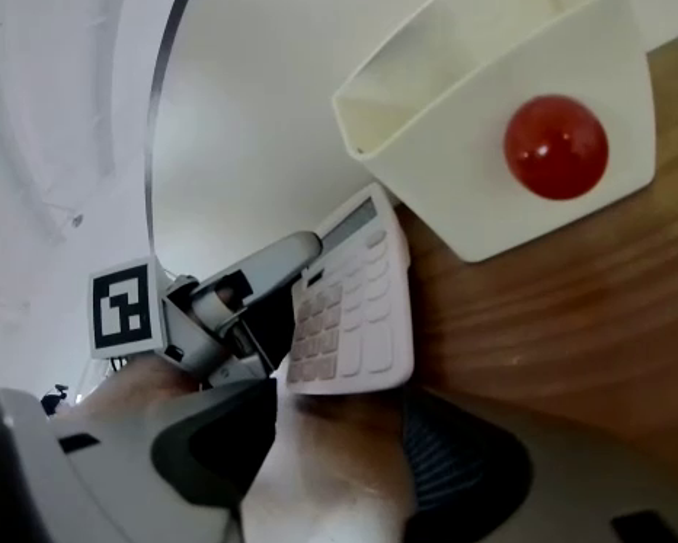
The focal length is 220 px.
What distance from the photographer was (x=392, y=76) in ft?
0.266

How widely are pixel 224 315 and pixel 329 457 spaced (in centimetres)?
12.2

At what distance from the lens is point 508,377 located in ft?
0.238

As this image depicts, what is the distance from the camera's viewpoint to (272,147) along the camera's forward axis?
174 millimetres

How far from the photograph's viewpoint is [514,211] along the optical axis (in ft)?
0.252

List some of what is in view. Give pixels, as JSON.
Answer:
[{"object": "calculator", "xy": [355, 313]}]

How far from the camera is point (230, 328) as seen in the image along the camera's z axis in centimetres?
14.9

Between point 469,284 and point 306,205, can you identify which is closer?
point 469,284

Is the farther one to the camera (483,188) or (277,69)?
(277,69)

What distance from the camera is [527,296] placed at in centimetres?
8.1

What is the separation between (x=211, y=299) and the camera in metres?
0.140

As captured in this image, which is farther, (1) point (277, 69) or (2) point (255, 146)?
(2) point (255, 146)

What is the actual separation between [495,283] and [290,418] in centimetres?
19.6

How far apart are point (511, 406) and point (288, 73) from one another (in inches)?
8.94

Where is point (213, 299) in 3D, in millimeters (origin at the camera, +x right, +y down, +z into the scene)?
(-88, 19, 140)

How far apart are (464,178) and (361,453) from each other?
14.8 centimetres

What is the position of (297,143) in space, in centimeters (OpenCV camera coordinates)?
(-3.5, -10.8, 16.7)

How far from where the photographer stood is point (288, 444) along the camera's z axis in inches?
6.28
